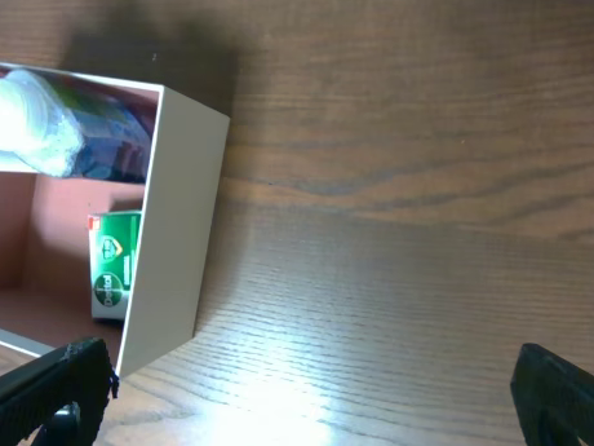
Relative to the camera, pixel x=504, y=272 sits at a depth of 28.5 centimetres.
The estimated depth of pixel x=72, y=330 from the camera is 33.3 centimetres.
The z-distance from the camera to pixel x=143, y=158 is 32.9 centimetres.
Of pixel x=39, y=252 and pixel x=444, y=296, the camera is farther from pixel x=39, y=252.
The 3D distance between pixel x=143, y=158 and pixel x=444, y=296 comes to 25.0 centimetres.
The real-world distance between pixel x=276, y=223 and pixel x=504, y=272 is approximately 16.8 centimetres.
